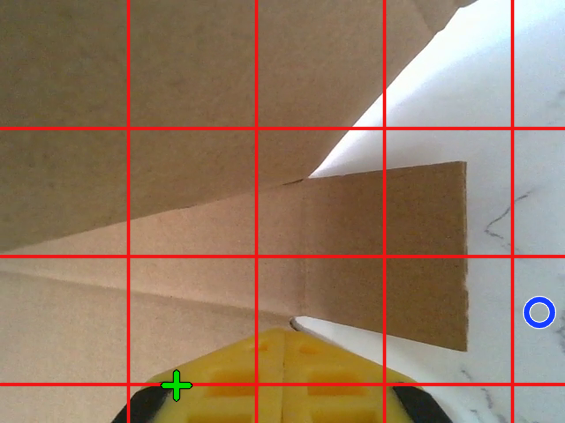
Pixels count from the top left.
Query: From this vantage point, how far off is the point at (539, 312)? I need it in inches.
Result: 3 inches
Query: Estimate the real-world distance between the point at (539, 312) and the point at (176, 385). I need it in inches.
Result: 3 inches
